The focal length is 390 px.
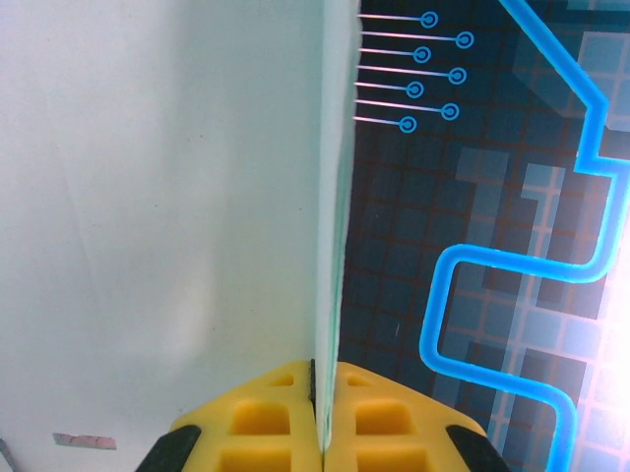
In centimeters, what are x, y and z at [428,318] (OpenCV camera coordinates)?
(11.4, 7.9, 38.9)

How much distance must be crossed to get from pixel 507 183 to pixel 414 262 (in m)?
0.117

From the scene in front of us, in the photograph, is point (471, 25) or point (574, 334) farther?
point (471, 25)

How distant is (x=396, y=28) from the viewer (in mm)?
402

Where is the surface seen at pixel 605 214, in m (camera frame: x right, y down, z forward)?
(0.267, -0.023, 0.352)

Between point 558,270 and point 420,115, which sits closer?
point 558,270

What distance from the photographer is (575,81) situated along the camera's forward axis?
360 mm

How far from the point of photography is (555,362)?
1.182 ft

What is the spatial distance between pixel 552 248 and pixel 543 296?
4.7 centimetres

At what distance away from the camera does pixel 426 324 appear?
0.390m

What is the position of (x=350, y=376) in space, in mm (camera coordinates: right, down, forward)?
(8, 30, 85)

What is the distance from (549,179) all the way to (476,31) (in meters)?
0.164

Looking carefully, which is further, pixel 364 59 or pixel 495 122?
pixel 364 59

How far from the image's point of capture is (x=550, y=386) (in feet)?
1.184

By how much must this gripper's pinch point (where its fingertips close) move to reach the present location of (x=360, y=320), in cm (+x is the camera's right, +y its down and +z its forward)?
(4.5, 5.0, 31.3)

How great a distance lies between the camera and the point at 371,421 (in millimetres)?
71

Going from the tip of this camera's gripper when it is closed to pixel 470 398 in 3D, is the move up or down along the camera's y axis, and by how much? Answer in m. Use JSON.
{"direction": "down", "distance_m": 0.123}

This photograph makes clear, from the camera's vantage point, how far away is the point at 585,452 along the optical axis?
353 millimetres

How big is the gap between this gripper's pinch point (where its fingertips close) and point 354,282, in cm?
31.8

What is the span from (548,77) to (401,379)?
0.330 meters

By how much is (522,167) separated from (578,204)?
6.0 cm

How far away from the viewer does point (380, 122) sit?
40.4cm

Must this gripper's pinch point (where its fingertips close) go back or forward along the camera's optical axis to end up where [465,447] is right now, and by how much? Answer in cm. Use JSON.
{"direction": "back", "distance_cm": 3.7}

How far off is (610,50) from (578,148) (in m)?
0.094

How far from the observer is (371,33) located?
1.337 feet
